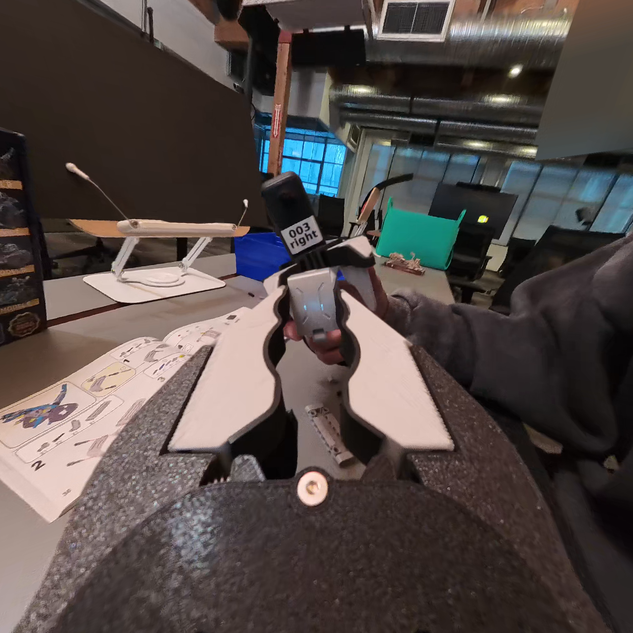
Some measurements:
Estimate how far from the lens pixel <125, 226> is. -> Approximately 39 cm.
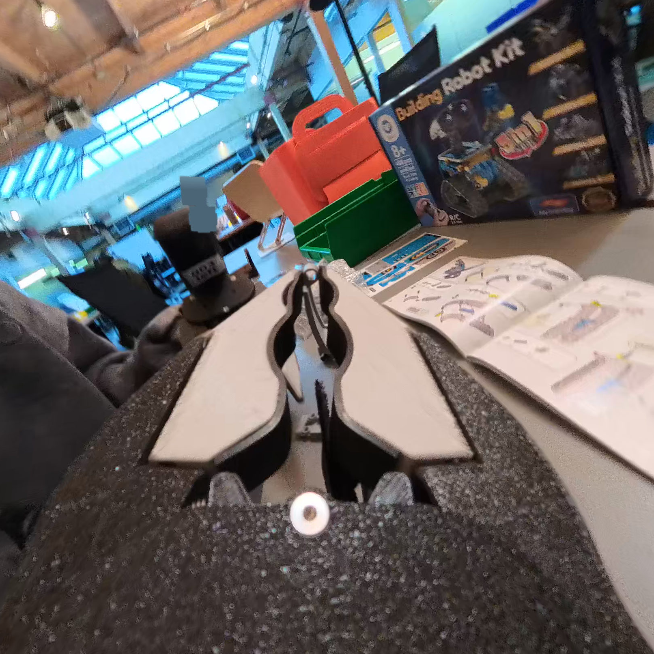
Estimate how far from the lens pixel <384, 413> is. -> Approximately 7 cm.
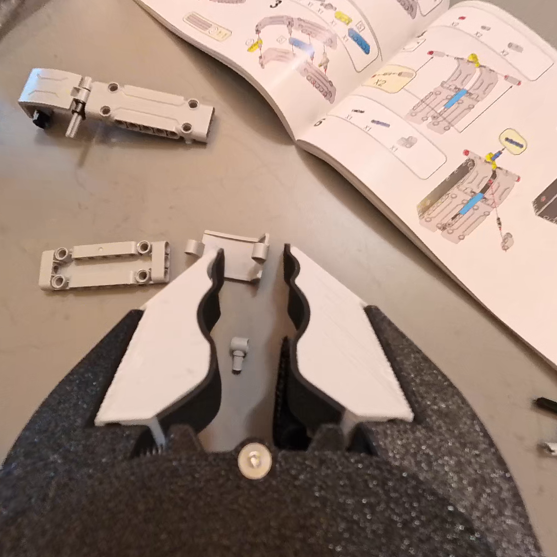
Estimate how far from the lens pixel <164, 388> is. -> Approximately 7 cm.
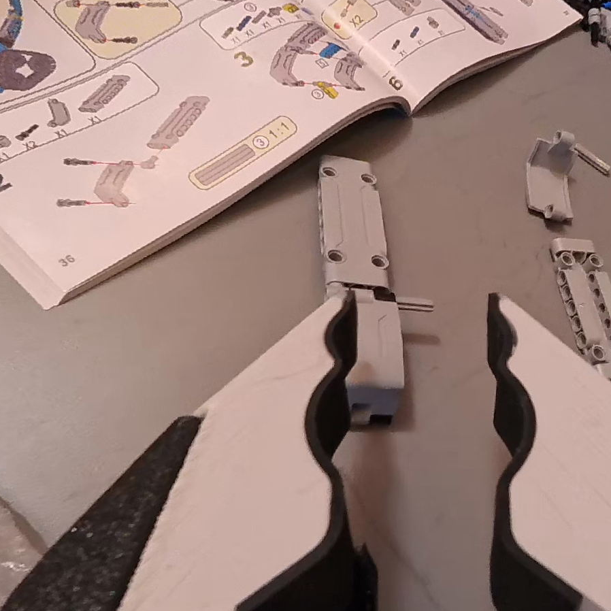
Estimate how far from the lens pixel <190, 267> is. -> Approximately 21 cm.
